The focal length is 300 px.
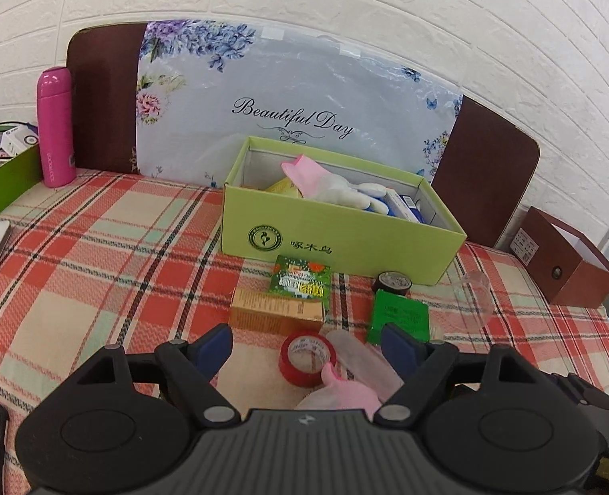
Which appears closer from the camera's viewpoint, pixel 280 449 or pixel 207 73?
pixel 280 449

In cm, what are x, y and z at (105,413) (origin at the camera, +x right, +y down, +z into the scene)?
(-4.7, 3.8, 5.0)

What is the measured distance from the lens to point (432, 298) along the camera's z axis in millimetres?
355

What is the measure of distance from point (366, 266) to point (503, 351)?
26.3 centimetres

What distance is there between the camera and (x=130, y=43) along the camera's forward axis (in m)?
0.307

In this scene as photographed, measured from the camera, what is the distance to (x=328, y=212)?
0.293 metres

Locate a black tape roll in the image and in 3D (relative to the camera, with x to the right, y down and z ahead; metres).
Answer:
[393,282], at (0.103, 0.040, 0.333)

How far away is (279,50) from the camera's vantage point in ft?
1.101

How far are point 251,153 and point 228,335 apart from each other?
1.090 ft

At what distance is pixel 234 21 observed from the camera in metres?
0.324

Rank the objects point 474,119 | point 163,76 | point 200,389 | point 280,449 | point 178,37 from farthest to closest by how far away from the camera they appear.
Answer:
point 474,119 → point 163,76 → point 178,37 → point 200,389 → point 280,449

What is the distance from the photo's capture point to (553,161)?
0.436 meters

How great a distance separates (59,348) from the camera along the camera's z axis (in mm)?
181

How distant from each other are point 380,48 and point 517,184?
351mm

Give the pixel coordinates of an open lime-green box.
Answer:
(338, 240)

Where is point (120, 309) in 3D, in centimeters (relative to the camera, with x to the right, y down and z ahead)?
(-17.2, 5.7, 23.5)

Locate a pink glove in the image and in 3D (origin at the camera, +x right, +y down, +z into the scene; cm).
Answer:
(346,388), at (3.1, 10.2, 19.6)

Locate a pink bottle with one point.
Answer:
[54,128]

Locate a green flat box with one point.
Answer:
[398,316]

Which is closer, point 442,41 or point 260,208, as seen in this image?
point 260,208

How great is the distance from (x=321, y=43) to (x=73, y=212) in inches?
15.97

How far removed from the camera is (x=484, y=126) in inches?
15.42

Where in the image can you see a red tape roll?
(308, 358)
